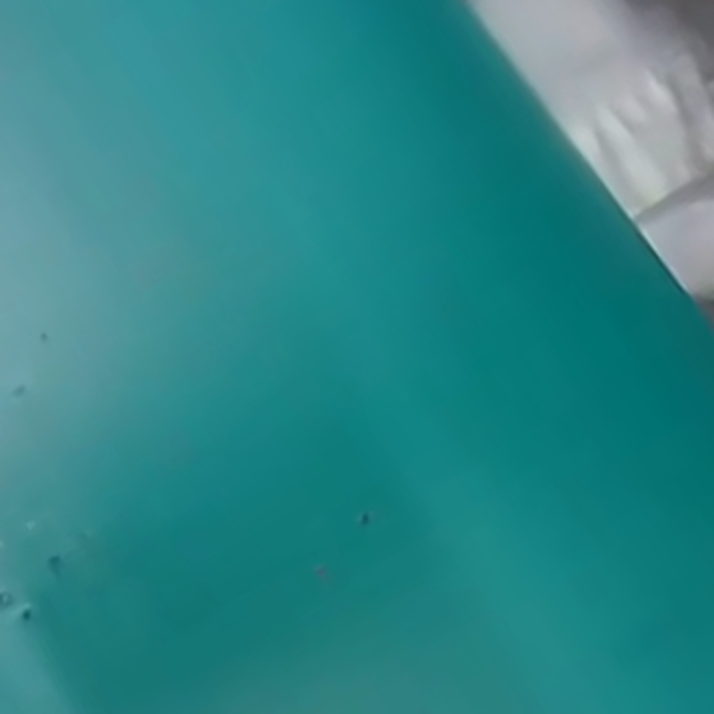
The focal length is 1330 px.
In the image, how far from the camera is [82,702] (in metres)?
0.190

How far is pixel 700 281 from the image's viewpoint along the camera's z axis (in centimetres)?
29.0

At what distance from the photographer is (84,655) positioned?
192 millimetres

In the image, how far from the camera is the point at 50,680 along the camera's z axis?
189 mm

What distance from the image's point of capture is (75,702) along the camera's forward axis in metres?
0.190

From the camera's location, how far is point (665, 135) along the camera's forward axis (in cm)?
29.4

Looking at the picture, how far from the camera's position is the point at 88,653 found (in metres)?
0.192
